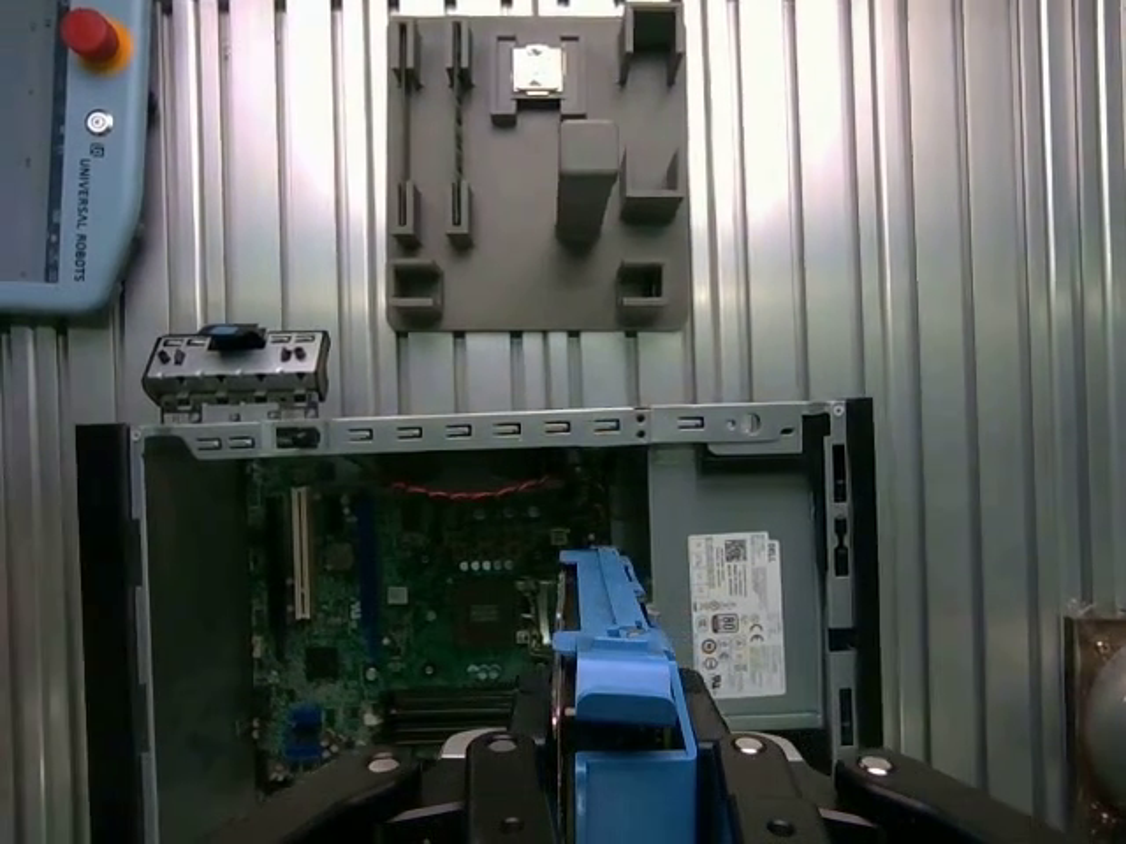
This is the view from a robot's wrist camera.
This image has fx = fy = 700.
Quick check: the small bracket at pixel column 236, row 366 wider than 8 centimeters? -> no
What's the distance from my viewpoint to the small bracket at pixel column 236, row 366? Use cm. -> 35.0 centimeters
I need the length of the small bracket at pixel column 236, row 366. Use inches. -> 3.7 inches
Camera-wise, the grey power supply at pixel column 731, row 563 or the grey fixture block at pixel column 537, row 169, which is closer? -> the grey power supply
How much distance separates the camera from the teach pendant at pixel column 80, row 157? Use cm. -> 44.8 centimeters
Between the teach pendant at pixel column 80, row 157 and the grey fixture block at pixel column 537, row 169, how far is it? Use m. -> 0.298 meters
